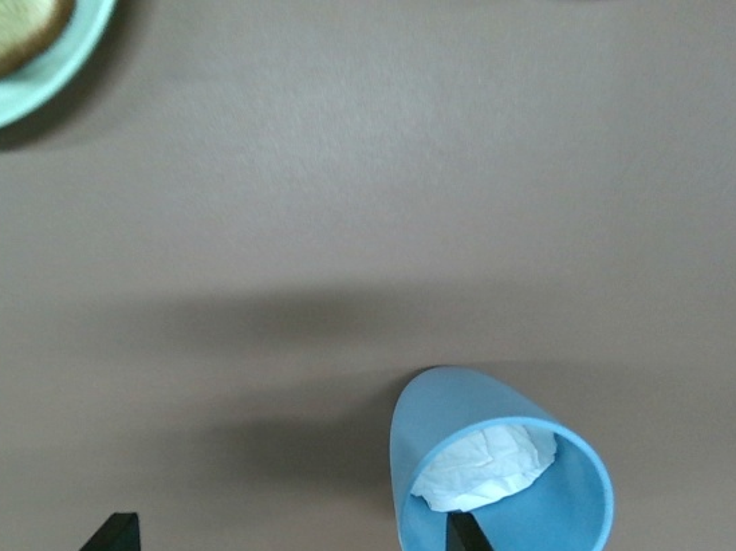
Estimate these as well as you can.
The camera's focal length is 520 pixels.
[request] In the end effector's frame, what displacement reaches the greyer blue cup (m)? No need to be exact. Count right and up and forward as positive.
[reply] [0.10, -0.03, 0.05]
